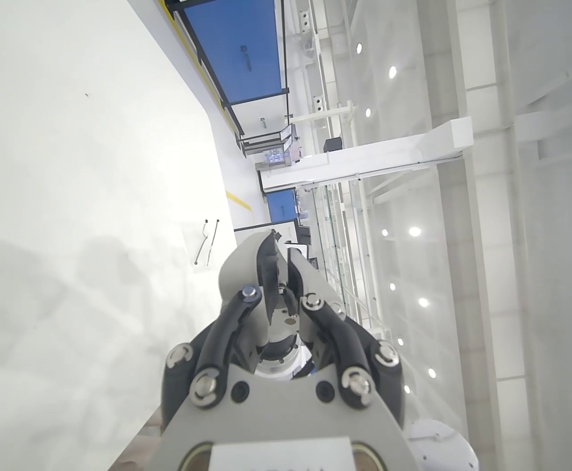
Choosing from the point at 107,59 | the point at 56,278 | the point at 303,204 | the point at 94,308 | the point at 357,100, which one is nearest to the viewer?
the point at 56,278

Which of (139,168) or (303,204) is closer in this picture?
(139,168)

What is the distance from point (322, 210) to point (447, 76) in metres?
3.033

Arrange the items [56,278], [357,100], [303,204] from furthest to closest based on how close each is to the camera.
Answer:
1. [303,204]
2. [357,100]
3. [56,278]

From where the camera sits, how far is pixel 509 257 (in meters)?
2.039

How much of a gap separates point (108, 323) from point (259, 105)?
3.540 m

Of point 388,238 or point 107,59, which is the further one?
point 388,238

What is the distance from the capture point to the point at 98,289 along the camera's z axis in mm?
198

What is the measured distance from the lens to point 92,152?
21.5 cm

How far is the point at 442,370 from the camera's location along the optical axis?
309.6 cm

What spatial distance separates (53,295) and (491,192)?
3048 millimetres

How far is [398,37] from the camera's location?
8.686 feet

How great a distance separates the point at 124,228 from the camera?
0.245m

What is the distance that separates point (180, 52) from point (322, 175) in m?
2.119

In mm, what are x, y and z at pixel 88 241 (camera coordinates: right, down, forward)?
(-188, -7, 196)

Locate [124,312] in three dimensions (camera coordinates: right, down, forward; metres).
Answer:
(-0.171, 0.070, 0.222)

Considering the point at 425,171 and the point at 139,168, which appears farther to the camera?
the point at 425,171

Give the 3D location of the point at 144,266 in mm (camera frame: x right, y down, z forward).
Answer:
(-178, 23, 268)

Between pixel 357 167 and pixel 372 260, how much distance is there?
2320mm

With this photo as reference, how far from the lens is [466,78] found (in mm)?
1937

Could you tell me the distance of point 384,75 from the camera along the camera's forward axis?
10.019 feet

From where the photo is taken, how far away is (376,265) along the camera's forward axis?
4.353 meters

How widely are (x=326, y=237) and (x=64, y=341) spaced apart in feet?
16.495
